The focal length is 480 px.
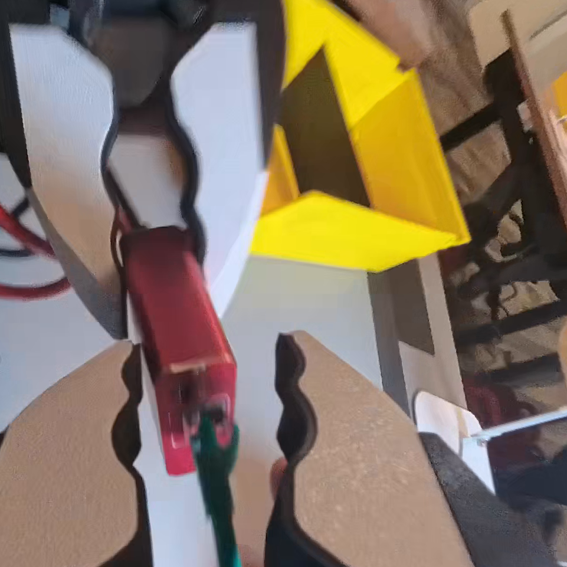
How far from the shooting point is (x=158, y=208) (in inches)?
15.07

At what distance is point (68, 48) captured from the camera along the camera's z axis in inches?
5.64

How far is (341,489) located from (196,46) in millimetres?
136

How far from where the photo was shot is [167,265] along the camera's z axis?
147 millimetres

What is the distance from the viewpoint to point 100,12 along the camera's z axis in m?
0.153

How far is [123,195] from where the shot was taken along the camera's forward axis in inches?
13.29

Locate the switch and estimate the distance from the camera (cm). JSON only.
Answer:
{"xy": [181, 330], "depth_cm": 12.6}

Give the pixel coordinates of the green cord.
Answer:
(220, 514)

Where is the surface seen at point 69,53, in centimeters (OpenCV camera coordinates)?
(-6.3, -6.4, 14.3)

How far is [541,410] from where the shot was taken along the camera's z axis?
3042 mm

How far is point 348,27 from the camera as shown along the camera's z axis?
1.709 ft

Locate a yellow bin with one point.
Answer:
(371,153)

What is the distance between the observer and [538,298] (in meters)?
3.523

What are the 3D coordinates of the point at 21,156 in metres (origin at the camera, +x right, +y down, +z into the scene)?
(-0.078, -0.036, 0.139)
